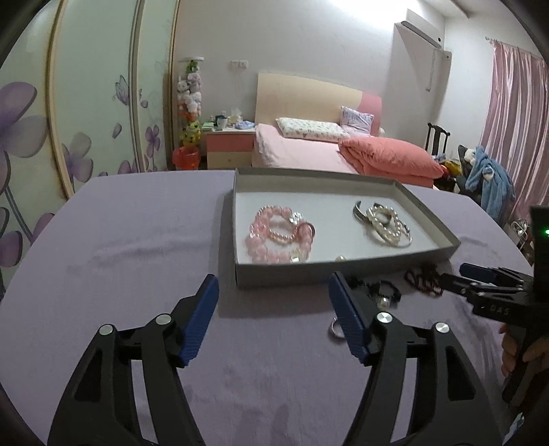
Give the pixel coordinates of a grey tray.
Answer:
(345, 269)

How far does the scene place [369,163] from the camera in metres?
1.209

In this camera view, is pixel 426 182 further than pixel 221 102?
No

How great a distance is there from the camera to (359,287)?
0.657ft

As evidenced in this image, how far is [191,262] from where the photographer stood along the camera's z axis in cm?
20.9

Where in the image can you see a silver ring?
[334,329]

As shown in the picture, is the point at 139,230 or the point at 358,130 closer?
the point at 139,230

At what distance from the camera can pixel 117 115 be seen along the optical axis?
85.5 centimetres

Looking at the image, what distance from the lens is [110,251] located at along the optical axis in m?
0.200

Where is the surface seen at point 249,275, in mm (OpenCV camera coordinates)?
(-21, 45, 180)

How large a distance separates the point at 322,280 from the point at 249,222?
12.1 cm

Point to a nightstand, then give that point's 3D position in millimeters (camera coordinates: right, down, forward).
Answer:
[228,147], at (-418, -690, 1820)

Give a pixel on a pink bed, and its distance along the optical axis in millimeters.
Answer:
[309,150], 1516 millimeters

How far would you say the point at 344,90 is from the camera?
187.3 cm

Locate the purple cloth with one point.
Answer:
[120, 247]

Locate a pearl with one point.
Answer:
[384,303]

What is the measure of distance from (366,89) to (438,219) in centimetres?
239.9

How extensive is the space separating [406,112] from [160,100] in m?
2.883

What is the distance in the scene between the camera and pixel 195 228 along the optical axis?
25.3cm

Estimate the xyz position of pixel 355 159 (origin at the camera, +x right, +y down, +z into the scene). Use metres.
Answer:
(0.576, -0.453, 1.376)

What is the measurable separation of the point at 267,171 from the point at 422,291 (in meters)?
0.290

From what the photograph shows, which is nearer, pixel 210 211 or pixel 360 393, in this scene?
pixel 360 393

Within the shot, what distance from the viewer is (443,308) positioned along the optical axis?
0.584 ft
